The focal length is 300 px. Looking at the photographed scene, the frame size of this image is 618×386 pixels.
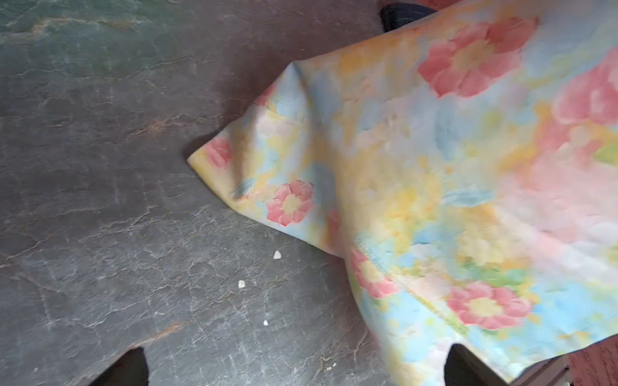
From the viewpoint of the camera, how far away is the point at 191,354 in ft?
0.831

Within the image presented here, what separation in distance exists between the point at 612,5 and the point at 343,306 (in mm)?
312

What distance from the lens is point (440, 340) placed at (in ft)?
0.790

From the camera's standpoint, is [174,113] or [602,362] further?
[602,362]

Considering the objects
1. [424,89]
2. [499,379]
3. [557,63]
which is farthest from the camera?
[424,89]

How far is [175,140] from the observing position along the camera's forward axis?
0.286 metres

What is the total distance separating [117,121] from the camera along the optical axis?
0.853 feet

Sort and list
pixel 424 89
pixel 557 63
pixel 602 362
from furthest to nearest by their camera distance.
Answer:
pixel 602 362, pixel 424 89, pixel 557 63

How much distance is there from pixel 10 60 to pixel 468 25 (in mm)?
331

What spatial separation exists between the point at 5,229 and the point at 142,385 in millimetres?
197

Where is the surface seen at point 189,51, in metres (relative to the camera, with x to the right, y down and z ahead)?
(-0.129, -0.142, 0.317)

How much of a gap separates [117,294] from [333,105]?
8.57 inches

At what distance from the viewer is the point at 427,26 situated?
7.86 inches

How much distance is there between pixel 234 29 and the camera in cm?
35.9

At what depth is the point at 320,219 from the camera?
0.277 metres

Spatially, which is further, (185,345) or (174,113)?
(174,113)

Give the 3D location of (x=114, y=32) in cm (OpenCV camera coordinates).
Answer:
(-18.4, -14.2, 27.6)

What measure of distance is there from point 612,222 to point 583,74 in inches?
3.08

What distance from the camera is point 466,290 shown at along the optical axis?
0.224m

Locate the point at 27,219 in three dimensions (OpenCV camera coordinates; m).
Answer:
(-0.205, 0.018, 0.210)

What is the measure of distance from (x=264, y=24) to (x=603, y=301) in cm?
40.9

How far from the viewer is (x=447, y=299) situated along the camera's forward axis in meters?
0.232

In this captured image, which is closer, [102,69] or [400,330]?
[400,330]
